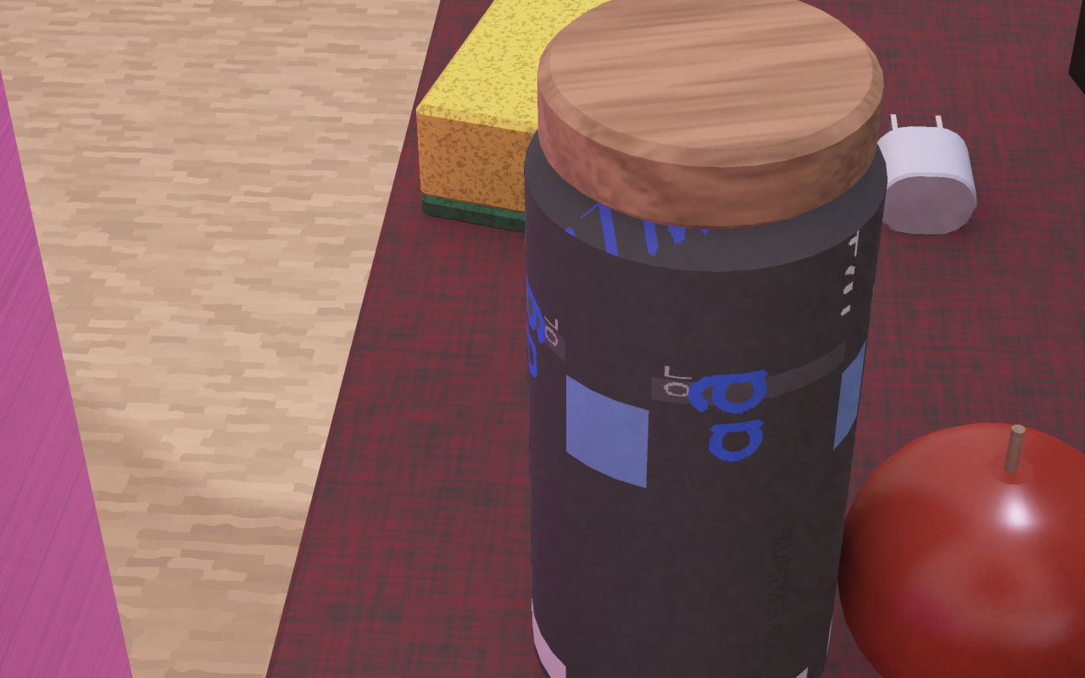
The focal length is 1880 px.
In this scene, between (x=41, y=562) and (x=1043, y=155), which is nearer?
(x=1043, y=155)

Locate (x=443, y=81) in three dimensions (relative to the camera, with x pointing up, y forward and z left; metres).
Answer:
(0.070, 0.509, 0.027)

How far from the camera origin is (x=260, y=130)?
217.7cm

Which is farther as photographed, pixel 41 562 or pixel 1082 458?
pixel 41 562

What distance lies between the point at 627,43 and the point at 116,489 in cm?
145.9

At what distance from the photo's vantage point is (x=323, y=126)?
85.89 inches

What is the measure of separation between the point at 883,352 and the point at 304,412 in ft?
4.428

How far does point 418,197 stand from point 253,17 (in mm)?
1924

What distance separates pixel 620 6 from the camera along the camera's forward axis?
0.322 metres

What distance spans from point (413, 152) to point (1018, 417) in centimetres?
19.4

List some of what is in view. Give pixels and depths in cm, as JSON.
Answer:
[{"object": "plug", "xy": [926, 180], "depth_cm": 50.0}]

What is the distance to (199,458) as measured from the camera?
1735 millimetres

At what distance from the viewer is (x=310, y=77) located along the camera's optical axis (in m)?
2.269

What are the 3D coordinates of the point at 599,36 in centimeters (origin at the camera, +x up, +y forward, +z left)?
(5.1, 31.4, -1.0)

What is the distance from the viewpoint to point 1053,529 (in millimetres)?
348

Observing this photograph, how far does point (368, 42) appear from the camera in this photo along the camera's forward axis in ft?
7.656

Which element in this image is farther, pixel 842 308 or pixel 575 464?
pixel 575 464

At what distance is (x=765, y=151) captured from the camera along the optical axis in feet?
0.942
